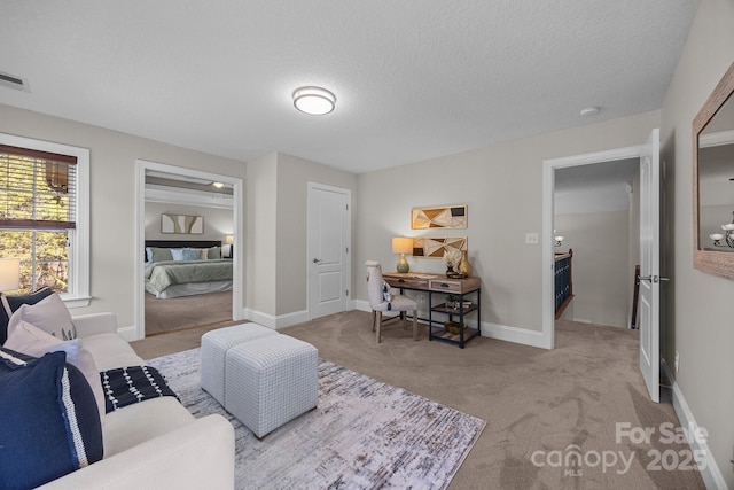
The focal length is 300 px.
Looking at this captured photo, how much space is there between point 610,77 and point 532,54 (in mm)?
753

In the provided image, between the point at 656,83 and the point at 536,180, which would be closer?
the point at 656,83

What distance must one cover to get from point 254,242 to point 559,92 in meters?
3.95

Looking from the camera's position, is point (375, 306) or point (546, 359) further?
point (375, 306)

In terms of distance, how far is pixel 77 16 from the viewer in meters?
1.69

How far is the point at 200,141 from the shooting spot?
3650 mm

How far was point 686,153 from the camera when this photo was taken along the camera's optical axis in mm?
1905

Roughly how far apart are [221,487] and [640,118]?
4.04m

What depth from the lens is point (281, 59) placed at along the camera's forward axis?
80.7 inches

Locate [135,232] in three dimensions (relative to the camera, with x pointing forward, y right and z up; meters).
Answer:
(3.48, -2.65, 0.14)

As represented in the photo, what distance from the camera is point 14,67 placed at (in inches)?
84.6

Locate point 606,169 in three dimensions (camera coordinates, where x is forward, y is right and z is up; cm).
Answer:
(447, 352, 112)

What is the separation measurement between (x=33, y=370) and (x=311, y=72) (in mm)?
2184

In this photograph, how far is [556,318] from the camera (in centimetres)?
514

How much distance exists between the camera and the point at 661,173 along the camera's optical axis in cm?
255

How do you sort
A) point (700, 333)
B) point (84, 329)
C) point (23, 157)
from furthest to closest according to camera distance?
point (23, 157), point (84, 329), point (700, 333)

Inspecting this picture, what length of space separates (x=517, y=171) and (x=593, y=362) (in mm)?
2106

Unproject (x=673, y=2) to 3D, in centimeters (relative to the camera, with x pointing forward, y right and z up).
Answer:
(157, 158, 125)

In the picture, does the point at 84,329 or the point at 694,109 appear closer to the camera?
the point at 694,109

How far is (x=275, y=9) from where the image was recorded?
1.64 meters

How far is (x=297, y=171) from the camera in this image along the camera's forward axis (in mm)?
4328

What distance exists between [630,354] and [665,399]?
1019 mm

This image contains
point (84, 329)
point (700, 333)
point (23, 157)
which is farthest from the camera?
point (23, 157)
